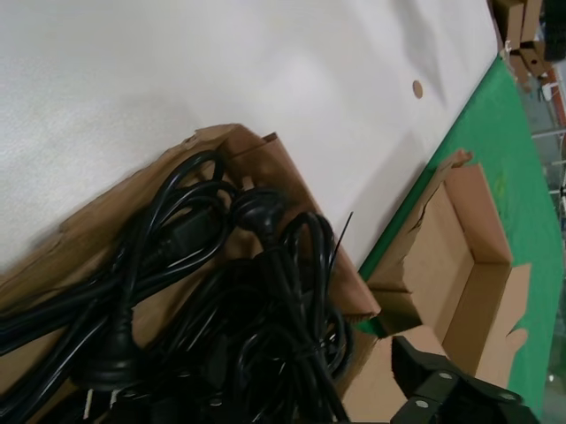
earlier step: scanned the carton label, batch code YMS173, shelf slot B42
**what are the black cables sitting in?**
a cardboard box

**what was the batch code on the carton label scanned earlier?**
YMS173

**Quick one: how much further out is the spot at <255, 225> than the plug at pixel <107, 362>?**
54 mm.

**What distance is the spot at <3, 214> from the camera at?**
178 mm.

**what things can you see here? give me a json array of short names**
["black cables", "plugs", "cardboard boxes", "white surface", "green surface", "black gripper"]

**Is the spot at <424, 304> located more distant from the camera compared to the spot at <543, 71>?**
No.

**At what distance from the camera does the spot at <27, 407> appear?**
161 mm.

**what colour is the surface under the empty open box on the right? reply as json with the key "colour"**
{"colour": "green"}

